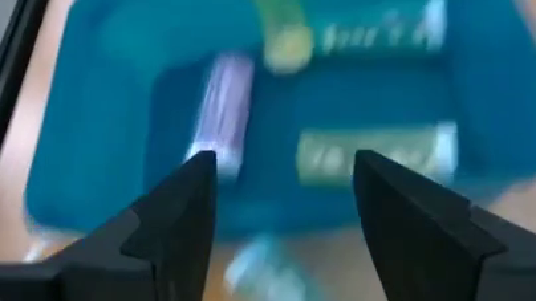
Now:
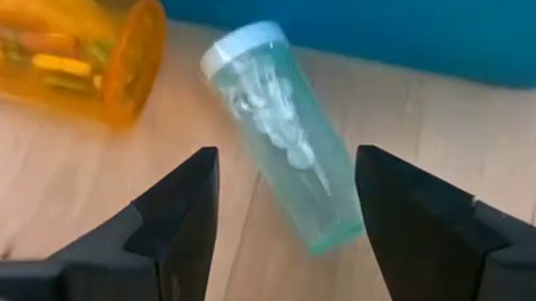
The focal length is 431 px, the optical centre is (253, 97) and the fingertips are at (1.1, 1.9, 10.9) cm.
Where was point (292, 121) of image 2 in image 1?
out of view
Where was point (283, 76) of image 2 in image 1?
[284, 267]
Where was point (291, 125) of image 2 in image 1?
out of view
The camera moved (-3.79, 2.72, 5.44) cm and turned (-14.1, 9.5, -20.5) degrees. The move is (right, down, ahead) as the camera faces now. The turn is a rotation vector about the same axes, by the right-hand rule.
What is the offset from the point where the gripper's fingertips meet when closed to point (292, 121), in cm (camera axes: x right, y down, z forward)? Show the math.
In image 1: out of view, so can't triangulate
Estimated depth ≈ 12.1 cm
Right of the camera = (x − centre x) × depth ÷ focal length = (292 − 253) × 12.1 ÷ 431 = 1.1 cm
Down from the camera = (y − centre y) × depth ÷ focal length = (121 − 97) × 12.1 ÷ 431 = 0.7 cm
Offset = (right, down, depth) − fingertips = (1.1, 0.7, 12.1) − (1.1, 1.9, 10.9) = (0.0, -1.2, 1.2) cm
Would closing now pinch that exact spot? no
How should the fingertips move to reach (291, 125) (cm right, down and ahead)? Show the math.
In image 1: out of view, so can't triangulate
Estimated depth ≈ 12.1 cm
Right of the camera = (x − centre x) × depth ÷ focal length = (291 − 253) × 12.1 ÷ 431 = 1.1 cm
Down from the camera = (y − centre y) × depth ÷ focal length = (125 − 97) × 12.1 ÷ 431 = 0.8 cm
Offset = (right, down, depth) − fingertips = (1.1, 0.8, 12.1) − (1.1, 1.9, 10.9) = (0.0, -1.1, 1.2) cm
Would closing now pinch that exact spot? maybe
